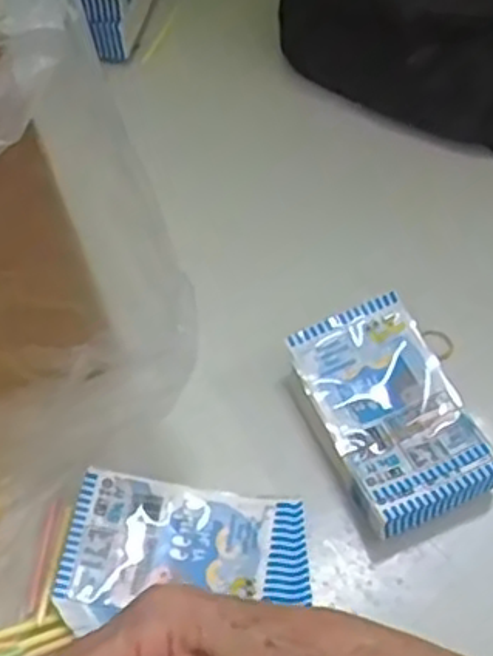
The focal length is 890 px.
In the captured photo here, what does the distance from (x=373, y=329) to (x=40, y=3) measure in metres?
0.254

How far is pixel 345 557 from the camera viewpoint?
16.98 inches

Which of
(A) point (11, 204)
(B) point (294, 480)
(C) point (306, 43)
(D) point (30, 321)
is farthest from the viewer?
(C) point (306, 43)

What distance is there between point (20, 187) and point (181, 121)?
498mm

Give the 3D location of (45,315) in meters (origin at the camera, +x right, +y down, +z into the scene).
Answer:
(-0.080, -0.004, 0.364)

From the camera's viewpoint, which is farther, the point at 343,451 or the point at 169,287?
the point at 343,451

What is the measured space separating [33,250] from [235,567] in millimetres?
184

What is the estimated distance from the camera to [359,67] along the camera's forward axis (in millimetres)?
685

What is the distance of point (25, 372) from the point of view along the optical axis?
39.3 centimetres

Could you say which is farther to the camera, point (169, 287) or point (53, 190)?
point (169, 287)

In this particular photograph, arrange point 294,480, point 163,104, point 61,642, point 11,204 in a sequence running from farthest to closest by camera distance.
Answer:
1. point 163,104
2. point 294,480
3. point 61,642
4. point 11,204

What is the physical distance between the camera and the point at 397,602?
0.423 m

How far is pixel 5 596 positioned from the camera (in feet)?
1.394

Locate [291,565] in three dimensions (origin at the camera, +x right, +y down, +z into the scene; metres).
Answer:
(0.022, 0.116, 0.424)

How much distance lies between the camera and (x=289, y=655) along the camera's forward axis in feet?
1.046

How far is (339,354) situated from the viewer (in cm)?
46.2

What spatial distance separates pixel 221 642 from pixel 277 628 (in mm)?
21

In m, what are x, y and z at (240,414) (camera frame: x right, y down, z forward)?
(-0.003, 0.047, 0.479)

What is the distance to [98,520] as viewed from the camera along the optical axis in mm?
438

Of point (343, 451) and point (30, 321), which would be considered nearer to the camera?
point (30, 321)

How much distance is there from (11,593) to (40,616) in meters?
0.020

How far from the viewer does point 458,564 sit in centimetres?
43.9

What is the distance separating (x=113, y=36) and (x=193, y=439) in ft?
0.942
